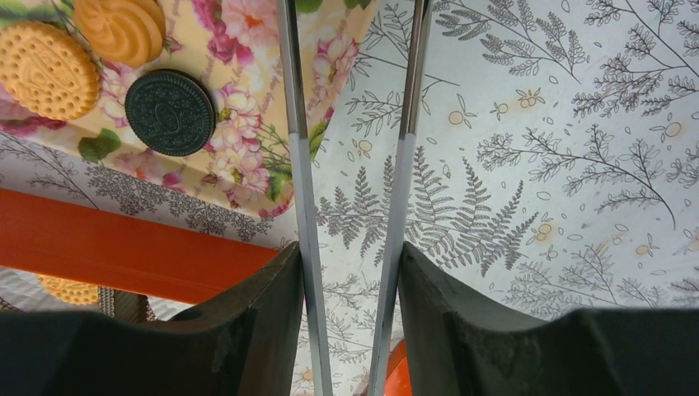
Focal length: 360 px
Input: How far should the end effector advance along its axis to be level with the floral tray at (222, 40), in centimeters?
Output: 10 centimeters.
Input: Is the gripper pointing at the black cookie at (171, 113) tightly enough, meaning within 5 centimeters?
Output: No.
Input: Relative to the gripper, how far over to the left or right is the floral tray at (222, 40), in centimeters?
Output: 7 centimeters to the left.
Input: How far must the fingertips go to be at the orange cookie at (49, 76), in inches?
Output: 7 inches.
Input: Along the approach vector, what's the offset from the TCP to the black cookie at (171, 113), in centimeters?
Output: 8 centimeters.
